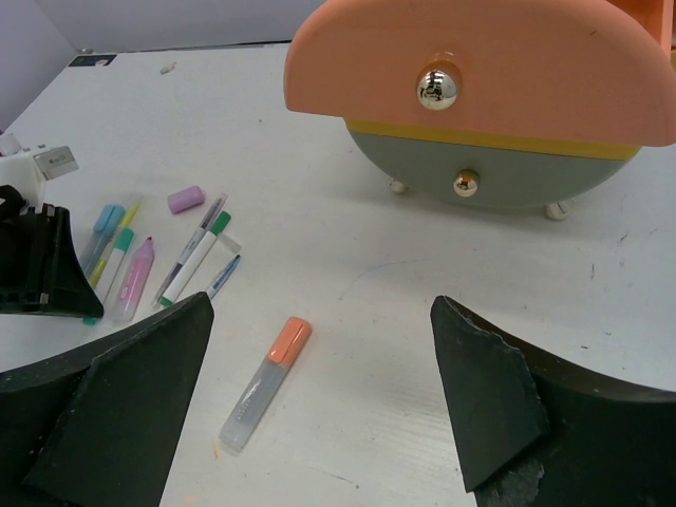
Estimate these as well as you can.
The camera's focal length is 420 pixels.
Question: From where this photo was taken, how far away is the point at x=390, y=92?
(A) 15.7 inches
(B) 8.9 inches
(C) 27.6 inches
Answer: B

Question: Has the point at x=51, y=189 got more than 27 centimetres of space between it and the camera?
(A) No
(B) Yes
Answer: B

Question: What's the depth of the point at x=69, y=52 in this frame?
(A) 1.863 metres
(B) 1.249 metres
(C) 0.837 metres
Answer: C

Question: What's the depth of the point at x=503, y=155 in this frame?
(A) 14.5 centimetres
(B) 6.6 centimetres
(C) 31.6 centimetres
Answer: C

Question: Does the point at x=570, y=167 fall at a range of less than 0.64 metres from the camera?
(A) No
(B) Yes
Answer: B

